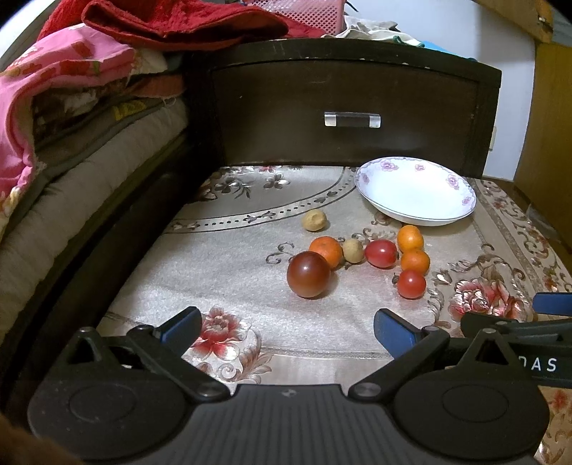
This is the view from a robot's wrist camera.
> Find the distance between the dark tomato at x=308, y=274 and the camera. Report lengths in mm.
227 mm
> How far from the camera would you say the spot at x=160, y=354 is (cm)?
7.4 cm
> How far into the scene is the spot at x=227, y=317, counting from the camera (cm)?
23.1 cm
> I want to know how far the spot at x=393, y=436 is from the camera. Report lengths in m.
0.042 m
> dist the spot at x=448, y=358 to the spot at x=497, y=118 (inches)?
38.3 in
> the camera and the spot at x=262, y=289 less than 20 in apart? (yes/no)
yes
